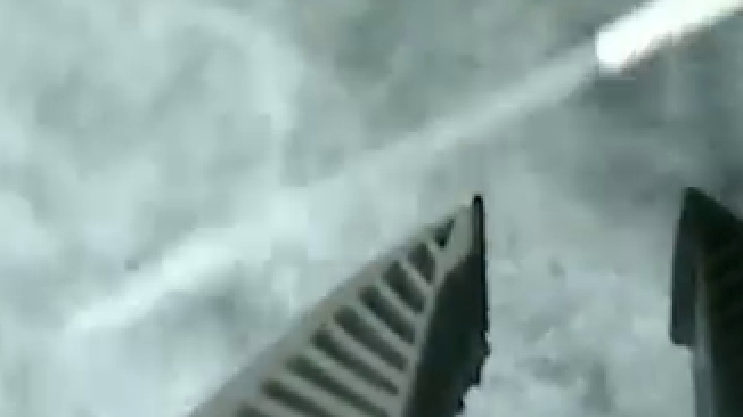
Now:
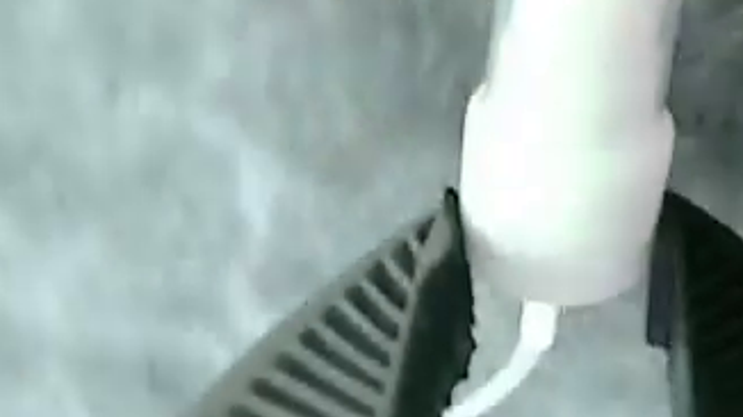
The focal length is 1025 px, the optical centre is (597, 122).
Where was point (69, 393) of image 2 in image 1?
[113, 336]
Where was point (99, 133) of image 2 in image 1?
[113, 48]
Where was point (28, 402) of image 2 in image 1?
[74, 350]
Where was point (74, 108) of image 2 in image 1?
[87, 24]
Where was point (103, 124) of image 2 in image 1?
[116, 38]
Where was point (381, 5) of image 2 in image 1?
out of view
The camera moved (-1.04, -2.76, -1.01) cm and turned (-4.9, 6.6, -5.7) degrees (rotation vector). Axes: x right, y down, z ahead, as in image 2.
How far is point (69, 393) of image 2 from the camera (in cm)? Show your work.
In image 1: (113, 336)
Lens distortion: small
Without the rotation = (113, 336) rotated by (4.9, -6.6, 5.7) degrees = (-49, 199)
Disparity in y = 199 − 393 = -194 px
Pixels from centre = 199 − 122 = 77 px
Depth = (focal length × move down − pixels from centre × move ahead) ÷ disparity = (1025 × (-2.76) − 77 × (-1.01)) ÷ (-194) = (-2829 − (-77.77)) ÷ (-194) = -2751.23 ÷ (-194) = 14.2 cm
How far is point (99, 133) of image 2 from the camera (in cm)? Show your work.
In image 1: (113, 48)
Lens distortion: small
Without the rotation = (113, 48) rotated by (4.9, -6.6, 5.7) degrees = (-32, -106)
Disparity in y = -106 − 133 = -239 px
Pixels from centre = -106 − 122 = -228 px
Depth = (focal length × move down − pixels from centre × move ahead) ÷ disparity = (1025 × (-2.76) − (-228) × (-1.01)) ÷ (-239) = (-2829 − 230.28) ÷ (-239) = -3059.28 ÷ (-239) = 12.8 cm
